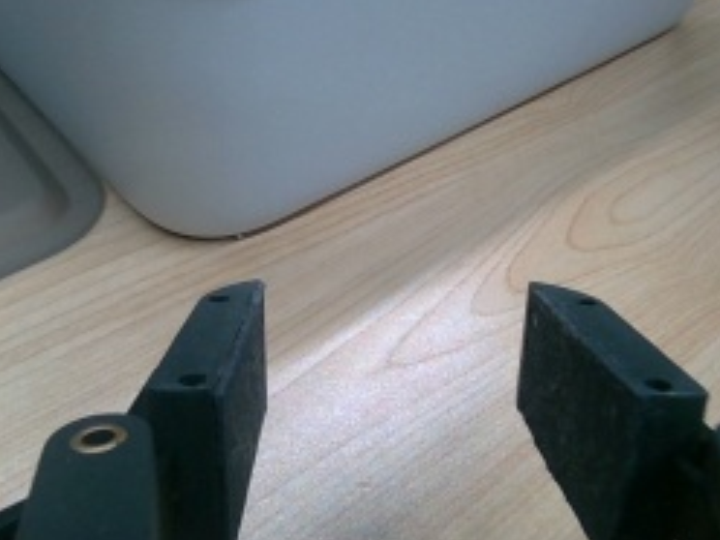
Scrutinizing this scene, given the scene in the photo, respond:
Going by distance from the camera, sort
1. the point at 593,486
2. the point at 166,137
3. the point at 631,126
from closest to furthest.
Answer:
the point at 593,486 → the point at 166,137 → the point at 631,126

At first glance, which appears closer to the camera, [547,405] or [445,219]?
[547,405]

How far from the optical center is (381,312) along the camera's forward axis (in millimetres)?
171

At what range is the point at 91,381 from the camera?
0.482 ft

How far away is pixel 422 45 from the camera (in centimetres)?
18.1

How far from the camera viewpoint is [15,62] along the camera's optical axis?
0.208 metres

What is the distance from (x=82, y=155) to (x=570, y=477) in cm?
18.0

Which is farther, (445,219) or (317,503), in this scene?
(445,219)

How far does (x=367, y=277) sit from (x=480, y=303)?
0.032 meters

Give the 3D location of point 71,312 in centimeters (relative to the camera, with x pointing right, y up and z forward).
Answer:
(-7.6, -1.1, 16.2)

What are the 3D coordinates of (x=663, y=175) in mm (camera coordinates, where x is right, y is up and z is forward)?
(107, 33, 228)

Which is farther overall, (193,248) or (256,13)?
(193,248)

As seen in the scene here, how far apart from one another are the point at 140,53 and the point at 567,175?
0.486 ft

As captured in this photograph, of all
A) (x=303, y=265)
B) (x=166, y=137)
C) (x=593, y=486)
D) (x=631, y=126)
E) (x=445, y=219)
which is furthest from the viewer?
(x=631, y=126)

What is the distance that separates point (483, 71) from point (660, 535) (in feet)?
0.563

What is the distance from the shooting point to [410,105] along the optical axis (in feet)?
0.644

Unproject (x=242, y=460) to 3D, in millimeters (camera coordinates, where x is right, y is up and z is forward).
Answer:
(-15, -25, 81)

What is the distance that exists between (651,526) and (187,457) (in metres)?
0.055

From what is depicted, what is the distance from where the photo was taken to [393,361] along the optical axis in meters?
0.159

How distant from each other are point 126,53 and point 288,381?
84mm

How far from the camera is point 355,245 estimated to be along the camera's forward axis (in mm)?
189

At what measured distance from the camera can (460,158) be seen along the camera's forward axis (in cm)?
22.5

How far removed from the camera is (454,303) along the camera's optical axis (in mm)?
176
